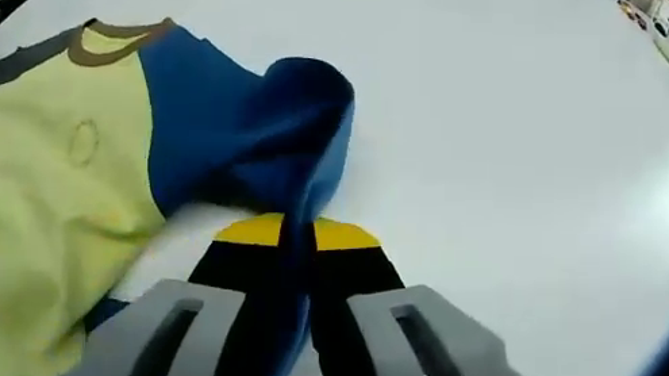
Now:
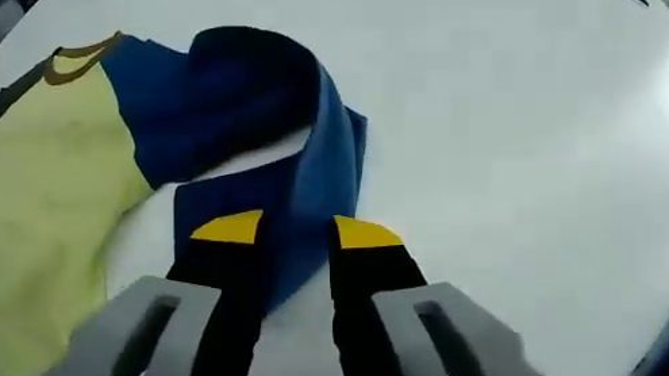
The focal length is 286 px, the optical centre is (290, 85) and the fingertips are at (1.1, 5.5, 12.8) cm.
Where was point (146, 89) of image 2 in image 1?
[187, 97]
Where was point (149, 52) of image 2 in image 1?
[202, 55]
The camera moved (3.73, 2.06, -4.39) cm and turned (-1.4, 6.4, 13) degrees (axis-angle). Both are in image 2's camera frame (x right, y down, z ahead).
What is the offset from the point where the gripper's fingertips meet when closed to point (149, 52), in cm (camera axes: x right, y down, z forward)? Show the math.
Same point in image 1: (202, 55)
Lens distortion: too large to triangulate
Estimated depth ≈ 25.2 cm
Right of the camera ≈ -13.8 cm
Down from the camera ≈ -3.3 cm
Offset = (right, down, depth) - fingertips = (-13.8, -3.3, 25.2) - (1.1, 5.5, 12.8) = (-14.9, -8.8, 12.4) cm
Between the fingers? no
